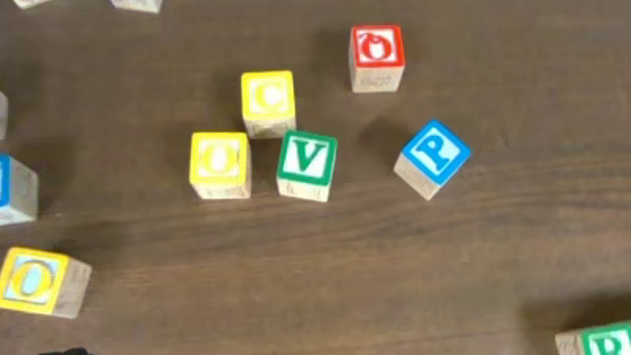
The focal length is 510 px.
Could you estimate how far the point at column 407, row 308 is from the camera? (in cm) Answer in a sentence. Its depth is about 29.1cm.
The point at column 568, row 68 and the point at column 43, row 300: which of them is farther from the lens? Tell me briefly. Probably the point at column 568, row 68.
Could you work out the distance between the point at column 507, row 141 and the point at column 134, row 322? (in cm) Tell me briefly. 25.1cm
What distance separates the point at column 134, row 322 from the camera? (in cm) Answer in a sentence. That's 28.9cm.
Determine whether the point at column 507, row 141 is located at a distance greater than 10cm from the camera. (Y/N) Y.
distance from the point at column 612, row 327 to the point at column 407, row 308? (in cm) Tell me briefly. About 11.0cm apart.
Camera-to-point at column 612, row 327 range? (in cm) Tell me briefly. About 25.8cm from the camera.
